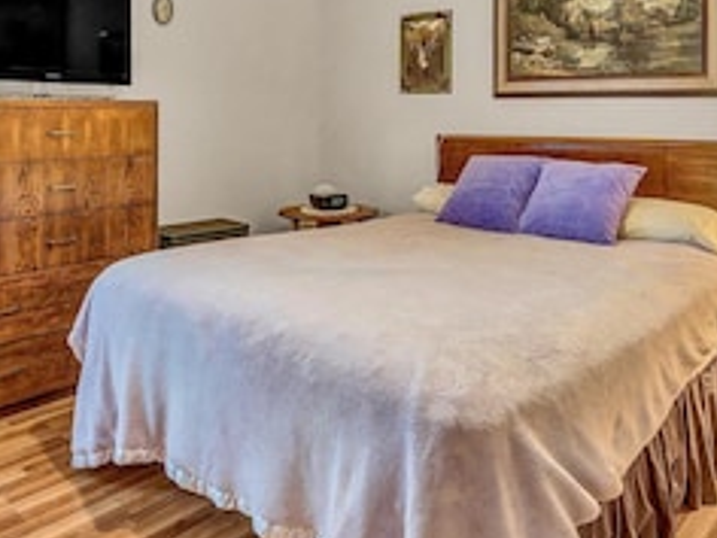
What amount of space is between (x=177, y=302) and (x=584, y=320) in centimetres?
116

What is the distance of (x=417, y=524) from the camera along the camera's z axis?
4.79 feet

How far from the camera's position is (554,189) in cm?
305

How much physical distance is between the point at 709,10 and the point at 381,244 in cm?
183

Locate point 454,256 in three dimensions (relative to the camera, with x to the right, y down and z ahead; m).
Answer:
(0.35, -0.08, 2.60)

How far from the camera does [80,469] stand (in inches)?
100

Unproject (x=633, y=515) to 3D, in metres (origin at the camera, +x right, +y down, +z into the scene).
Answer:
(0.70, 0.59, 1.95)

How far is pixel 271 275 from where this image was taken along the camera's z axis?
2.23 meters

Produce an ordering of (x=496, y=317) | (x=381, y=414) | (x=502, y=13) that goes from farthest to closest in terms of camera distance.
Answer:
(x=502, y=13) → (x=496, y=317) → (x=381, y=414)

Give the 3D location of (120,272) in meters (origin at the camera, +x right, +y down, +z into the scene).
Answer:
(-0.82, -0.02, 2.39)

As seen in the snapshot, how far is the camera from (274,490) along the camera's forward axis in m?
1.84

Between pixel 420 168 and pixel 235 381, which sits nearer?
pixel 235 381

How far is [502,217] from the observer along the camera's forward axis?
10.5 ft

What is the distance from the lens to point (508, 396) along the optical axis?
150 centimetres

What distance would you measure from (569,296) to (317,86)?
306cm

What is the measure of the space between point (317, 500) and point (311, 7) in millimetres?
3587

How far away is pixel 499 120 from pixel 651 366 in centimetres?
212

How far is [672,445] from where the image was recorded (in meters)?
2.17

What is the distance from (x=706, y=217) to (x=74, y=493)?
2.56 metres

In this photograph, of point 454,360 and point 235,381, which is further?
point 235,381

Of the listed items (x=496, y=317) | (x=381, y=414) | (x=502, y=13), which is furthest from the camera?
(x=502, y=13)

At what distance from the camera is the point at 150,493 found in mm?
2435
